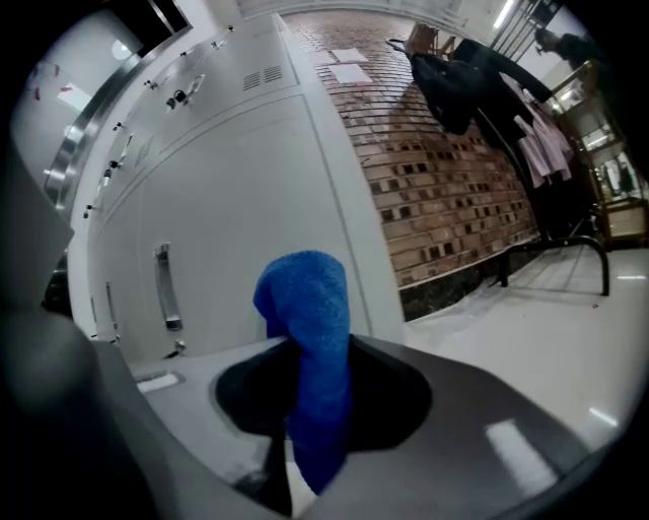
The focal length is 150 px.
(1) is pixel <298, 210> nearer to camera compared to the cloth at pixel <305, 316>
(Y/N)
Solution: N
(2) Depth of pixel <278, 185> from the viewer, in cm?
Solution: Approx. 13.3 centimeters
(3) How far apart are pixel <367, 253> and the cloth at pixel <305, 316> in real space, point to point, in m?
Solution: Approx. 0.073 meters
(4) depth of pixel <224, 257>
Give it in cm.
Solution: Approx. 13.4 centimeters
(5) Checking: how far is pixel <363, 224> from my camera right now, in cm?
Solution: Approx. 12.7 centimeters
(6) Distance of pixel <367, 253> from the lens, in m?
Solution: Approx. 0.126 meters
